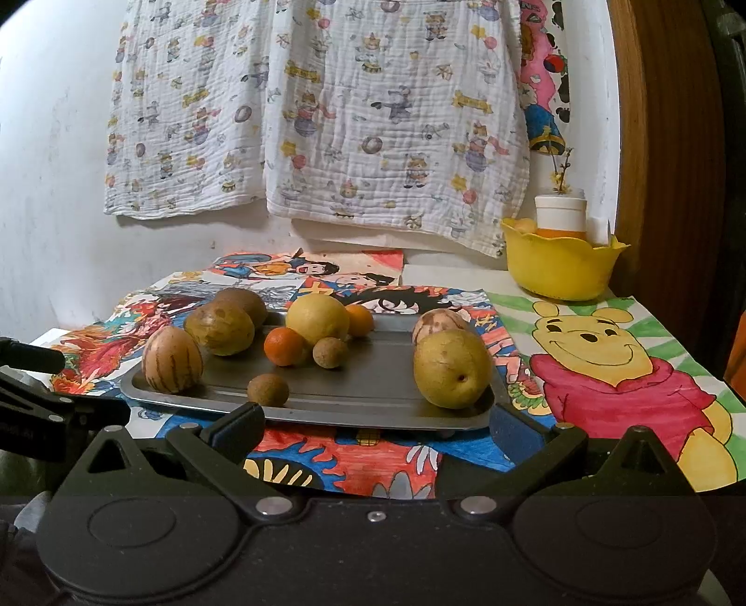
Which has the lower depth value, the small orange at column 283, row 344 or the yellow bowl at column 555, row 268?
the small orange
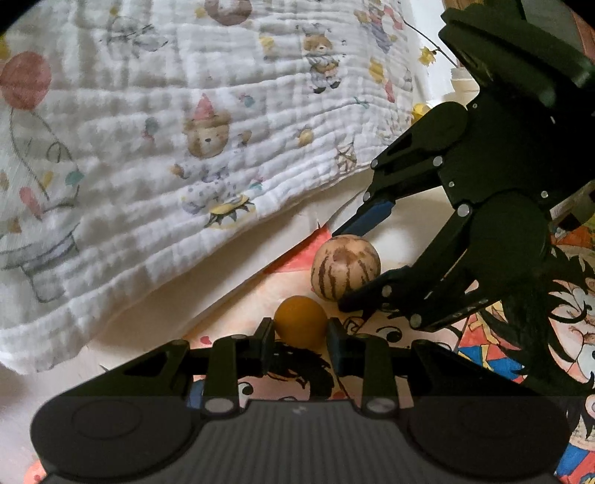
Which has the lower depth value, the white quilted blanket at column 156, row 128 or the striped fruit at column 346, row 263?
the white quilted blanket
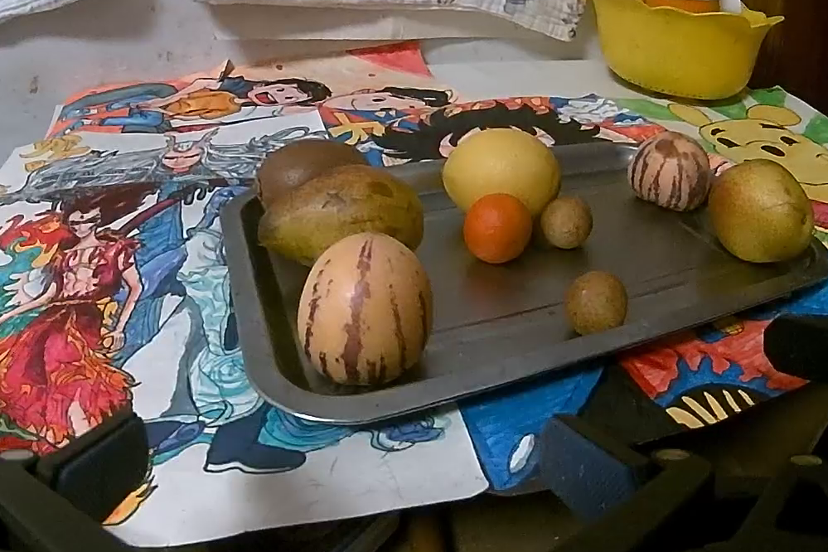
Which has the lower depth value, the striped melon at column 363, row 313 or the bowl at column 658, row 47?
the striped melon
